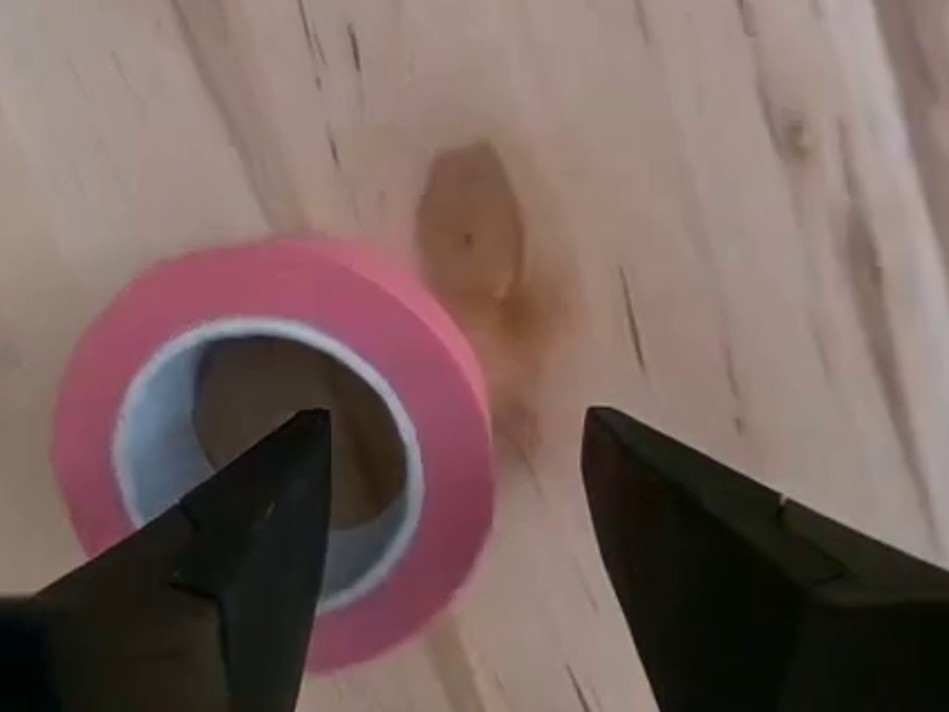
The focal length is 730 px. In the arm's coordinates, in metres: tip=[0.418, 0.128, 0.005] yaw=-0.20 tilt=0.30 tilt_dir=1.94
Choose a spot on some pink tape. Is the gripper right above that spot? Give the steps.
Pink tape: pixel (446, 435)
Spot straight below the gripper: (463, 436)
Error right in the picture: about -0.001 m
Error up in the picture: about 0.002 m
Picture right, in the arm's axes = (cos(yaw), sin(yaw)) = (cos(-0.20), sin(-0.20)) = (0.980, -0.199)
Picture up, in the arm's axes = (-sin(yaw), cos(yaw)) = (0.199, 0.980)
Move = error right * picture right + error up * picture up = -0.001 * (0.980, -0.199) + 0.002 * (0.199, 0.980) = (-0.001, 0.002) m
Target = tip + move = (0.418, 0.128) + (-0.001, 0.002) = (0.417, 0.130) m
Length of the move = sqrt((-0.001)^2 + 0.002^2) = 0.002 m
Lined up (within 0.02 m)? 0.002 < 0.02, so yes
